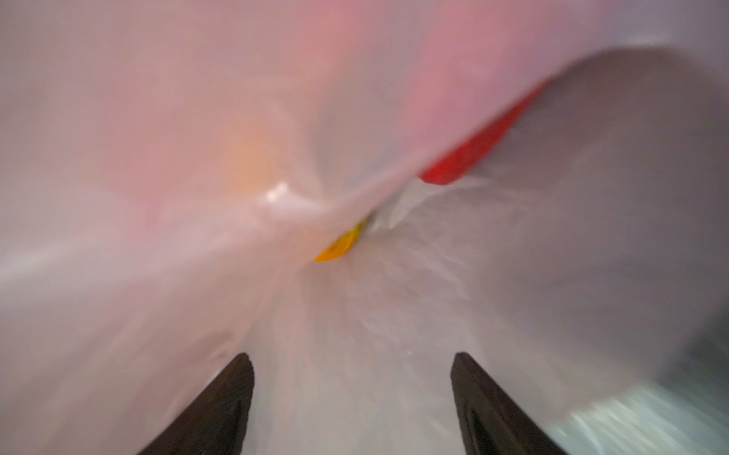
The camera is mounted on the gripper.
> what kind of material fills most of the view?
thin, whitish see-through plastic
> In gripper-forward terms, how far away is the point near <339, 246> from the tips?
4.1 inches along the approach axis.
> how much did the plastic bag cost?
can't tell from the photo
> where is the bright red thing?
it's partly tucked under a fold of the thin whitish plastic.
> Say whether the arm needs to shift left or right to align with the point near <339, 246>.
From what I can see, left.
